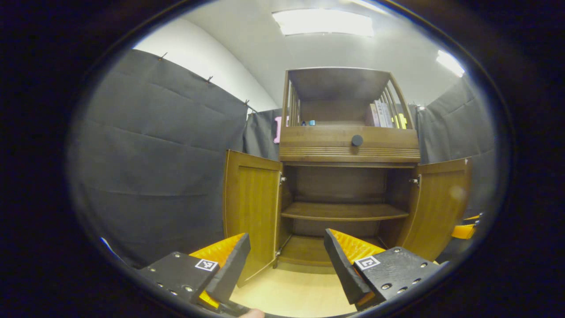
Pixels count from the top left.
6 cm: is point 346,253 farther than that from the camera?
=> yes
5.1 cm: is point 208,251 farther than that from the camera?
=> yes
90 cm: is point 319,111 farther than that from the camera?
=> no
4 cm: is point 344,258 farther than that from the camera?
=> yes
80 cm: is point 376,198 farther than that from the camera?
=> no
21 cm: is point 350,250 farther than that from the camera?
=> no
